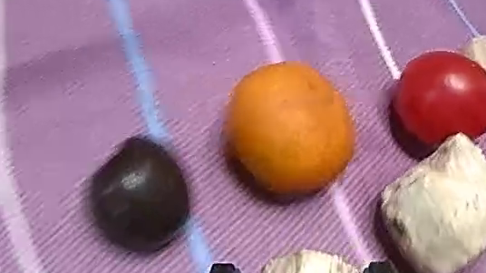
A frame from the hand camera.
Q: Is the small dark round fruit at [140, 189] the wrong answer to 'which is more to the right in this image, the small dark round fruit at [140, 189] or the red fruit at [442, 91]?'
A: Yes
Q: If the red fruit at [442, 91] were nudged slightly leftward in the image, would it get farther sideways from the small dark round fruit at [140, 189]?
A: No
